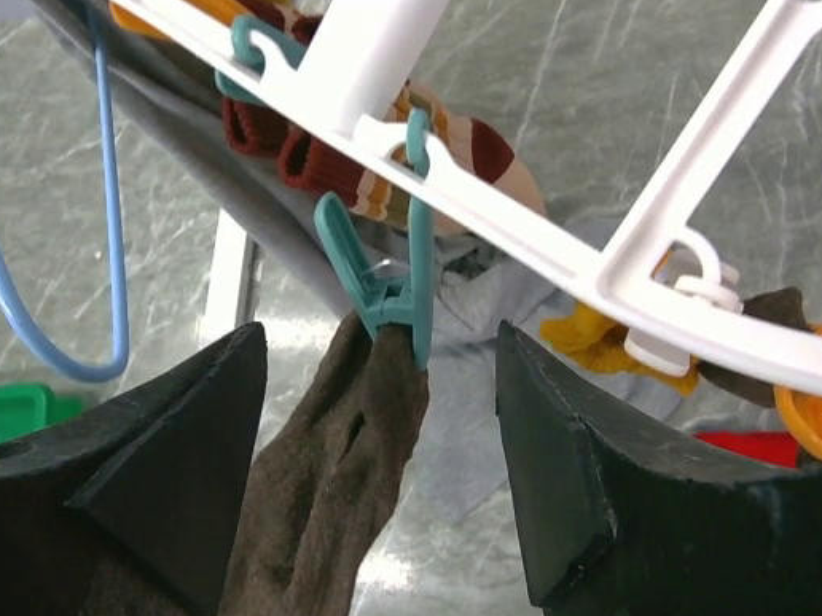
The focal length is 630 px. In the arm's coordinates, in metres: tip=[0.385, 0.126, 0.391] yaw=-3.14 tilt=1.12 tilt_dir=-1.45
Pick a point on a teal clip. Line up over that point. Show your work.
Teal clip: pixel (384, 300)
Spot straight below the gripper: (408, 350)
Error right in the picture ≈ -0.006 m
Error up in the picture ≈ 0.014 m
Picture right, in the arm's axes = (cos(yaw), sin(yaw)) = (cos(-3.14), sin(-3.14)) = (-1.000, -0.002)
Picture up, in the arm's axes = (-sin(yaw), cos(yaw)) = (0.002, -1.000)
Move = error right · picture right + error up · picture up = -0.006 · (-1.000, -0.002) + 0.014 · (0.002, -1.000) = (0.006, -0.014) m
Goal = tip + move = (0.385, 0.126) + (0.006, -0.014) = (0.391, 0.112) m
Distance to move = √(0.006² + (-0.014)²) = 0.015 m
Lined up already (within 0.02 m)? 0.015 < 0.02, so yes
